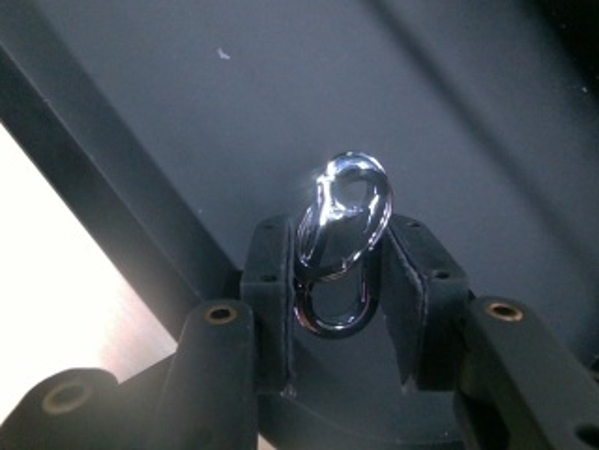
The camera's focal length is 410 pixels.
which nearer the spot at [304, 175] vs the shiny metal clip at [341, 220]: the shiny metal clip at [341, 220]
the spot at [73, 21] camera distance: 13.2 centimetres
nearest pick (the spot at [418, 72], the spot at [360, 304]): the spot at [360, 304]
distance the shiny metal clip at [341, 220] to the spot at [73, 21]: 11.0 centimetres
camera range to the spot at [158, 375]: 6.6 centimetres
